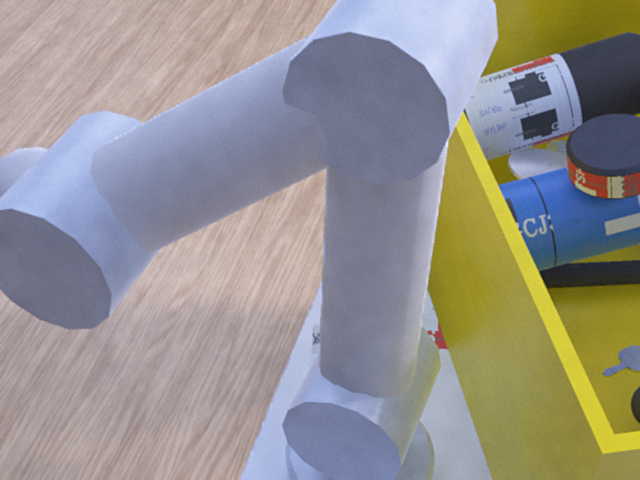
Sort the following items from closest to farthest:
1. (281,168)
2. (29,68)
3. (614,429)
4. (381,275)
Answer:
(281,168) < (381,275) < (614,429) < (29,68)

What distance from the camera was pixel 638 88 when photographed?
3.337 feet

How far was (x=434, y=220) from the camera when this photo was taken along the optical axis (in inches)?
24.45

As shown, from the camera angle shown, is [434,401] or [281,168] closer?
[281,168]

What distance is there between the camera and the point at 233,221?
7.080 ft

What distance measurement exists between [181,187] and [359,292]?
14.4 cm

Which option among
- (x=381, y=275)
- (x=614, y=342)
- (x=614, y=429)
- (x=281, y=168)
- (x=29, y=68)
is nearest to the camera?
(x=281, y=168)

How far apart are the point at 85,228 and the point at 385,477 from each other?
315 mm

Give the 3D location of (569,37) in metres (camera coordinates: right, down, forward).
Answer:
(0.280, -0.228, 1.099)

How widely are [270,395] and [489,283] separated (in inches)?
42.26

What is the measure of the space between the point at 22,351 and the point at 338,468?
1.27m

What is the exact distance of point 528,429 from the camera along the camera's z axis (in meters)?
0.73

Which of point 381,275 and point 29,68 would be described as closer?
point 381,275

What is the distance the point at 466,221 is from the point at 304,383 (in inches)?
8.17

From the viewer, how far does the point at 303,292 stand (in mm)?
2001

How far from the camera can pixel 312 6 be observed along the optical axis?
2.85m

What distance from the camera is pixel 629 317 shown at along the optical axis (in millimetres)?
973

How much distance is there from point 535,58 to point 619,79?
0.12m

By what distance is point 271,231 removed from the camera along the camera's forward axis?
213.6 cm

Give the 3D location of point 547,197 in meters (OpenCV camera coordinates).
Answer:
(0.207, -0.039, 0.890)

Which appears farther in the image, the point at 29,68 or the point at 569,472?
the point at 29,68

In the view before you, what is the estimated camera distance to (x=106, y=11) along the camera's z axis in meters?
2.82

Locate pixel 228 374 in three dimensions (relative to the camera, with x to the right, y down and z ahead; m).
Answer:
(-0.172, 0.253, 1.841)
